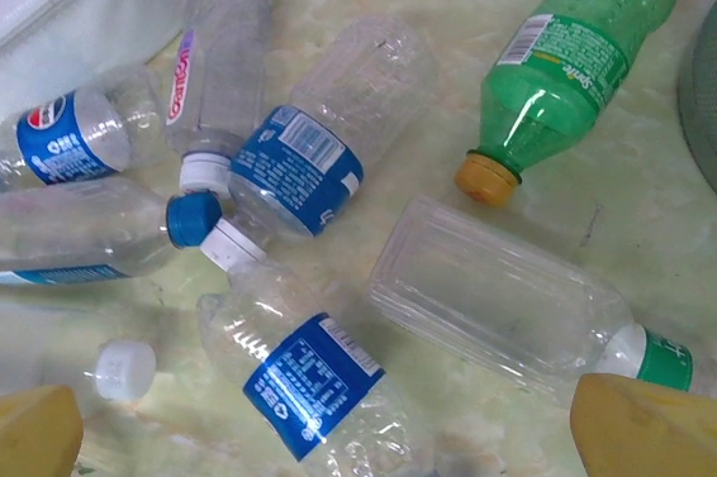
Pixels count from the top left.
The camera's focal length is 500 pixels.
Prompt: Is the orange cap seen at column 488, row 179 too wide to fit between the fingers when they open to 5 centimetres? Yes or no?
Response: no

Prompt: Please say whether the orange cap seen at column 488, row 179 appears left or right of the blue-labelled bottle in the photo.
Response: right

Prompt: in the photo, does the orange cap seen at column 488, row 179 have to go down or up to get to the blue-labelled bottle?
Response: down

